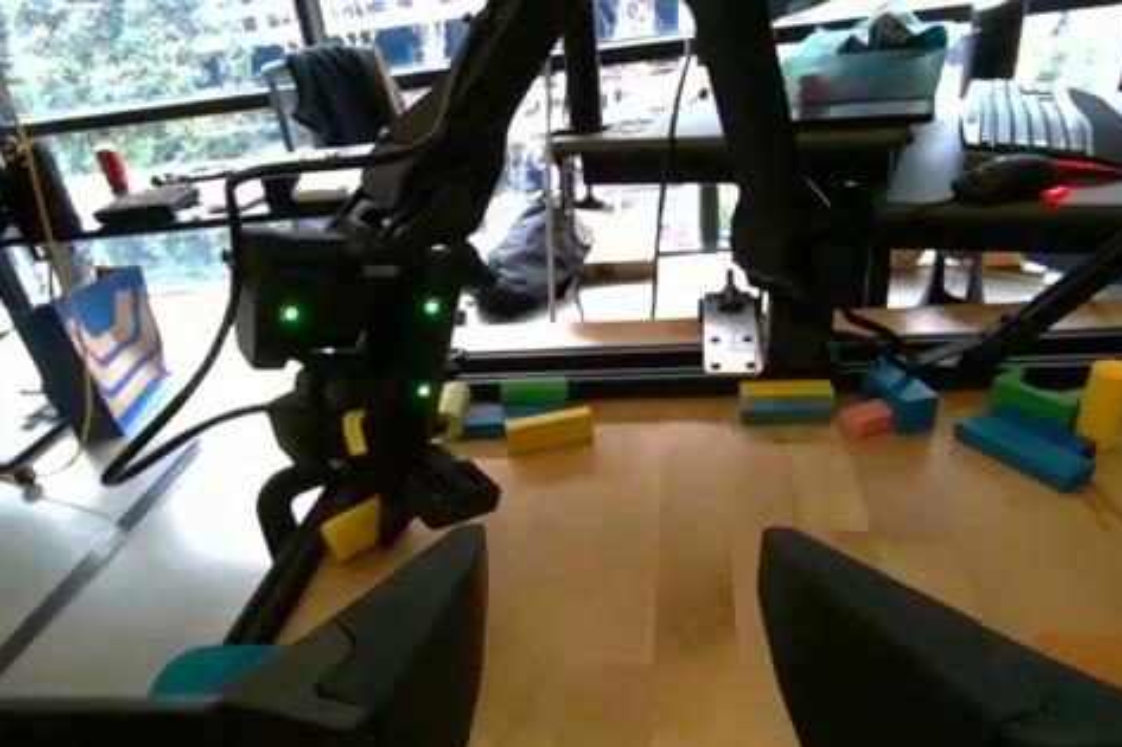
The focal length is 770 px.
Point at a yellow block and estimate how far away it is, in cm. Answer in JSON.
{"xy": [561, 428], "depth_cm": 64.2}
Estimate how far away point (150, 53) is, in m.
3.209
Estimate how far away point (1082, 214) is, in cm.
79.5
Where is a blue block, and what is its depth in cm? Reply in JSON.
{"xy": [1061, 470], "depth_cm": 52.1}
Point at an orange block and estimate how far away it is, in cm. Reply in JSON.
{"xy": [867, 416], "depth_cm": 60.4}
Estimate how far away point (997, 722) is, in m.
0.057
